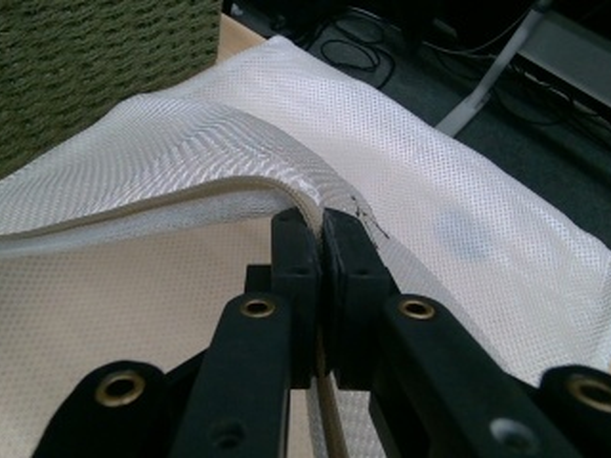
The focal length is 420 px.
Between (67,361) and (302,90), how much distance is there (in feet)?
0.950

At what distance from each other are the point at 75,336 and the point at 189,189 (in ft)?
0.501

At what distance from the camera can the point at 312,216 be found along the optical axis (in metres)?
0.113

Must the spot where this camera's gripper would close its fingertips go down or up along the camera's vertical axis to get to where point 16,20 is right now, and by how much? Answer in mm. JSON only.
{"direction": "up", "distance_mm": 123}

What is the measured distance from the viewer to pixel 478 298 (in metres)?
0.310

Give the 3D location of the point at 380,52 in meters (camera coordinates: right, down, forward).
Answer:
(0.291, -0.687, 1.632)

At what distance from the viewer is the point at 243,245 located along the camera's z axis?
0.285 meters

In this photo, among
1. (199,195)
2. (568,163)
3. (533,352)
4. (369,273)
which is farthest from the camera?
(568,163)

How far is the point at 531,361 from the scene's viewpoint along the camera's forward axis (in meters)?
0.290

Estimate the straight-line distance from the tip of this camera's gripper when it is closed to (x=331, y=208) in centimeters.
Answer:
1.4

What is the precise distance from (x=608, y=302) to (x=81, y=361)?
367 millimetres

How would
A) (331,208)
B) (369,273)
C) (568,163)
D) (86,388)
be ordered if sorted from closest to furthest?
(86,388)
(369,273)
(331,208)
(568,163)

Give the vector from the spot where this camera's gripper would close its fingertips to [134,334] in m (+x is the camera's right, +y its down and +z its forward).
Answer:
(-0.101, 0.056, 0.125)

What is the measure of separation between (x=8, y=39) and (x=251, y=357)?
0.260 m

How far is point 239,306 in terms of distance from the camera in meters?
0.073

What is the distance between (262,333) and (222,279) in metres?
0.207

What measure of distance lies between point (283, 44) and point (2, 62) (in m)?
0.258

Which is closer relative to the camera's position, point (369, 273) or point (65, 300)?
point (369, 273)

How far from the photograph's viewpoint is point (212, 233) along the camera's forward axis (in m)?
0.285

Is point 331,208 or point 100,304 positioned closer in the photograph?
point 331,208

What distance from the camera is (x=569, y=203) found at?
1.379 meters

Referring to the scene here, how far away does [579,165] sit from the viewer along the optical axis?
1502mm

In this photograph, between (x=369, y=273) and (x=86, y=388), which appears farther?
(x=369, y=273)

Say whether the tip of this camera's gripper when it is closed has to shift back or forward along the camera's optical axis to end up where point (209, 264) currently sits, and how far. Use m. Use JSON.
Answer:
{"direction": "forward", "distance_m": 0.159}

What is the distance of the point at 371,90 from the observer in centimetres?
39.6

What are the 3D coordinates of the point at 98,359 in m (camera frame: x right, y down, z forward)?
(-0.118, 0.074, 0.227)

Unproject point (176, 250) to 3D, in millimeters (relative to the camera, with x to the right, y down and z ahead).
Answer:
(-86, 15, 272)
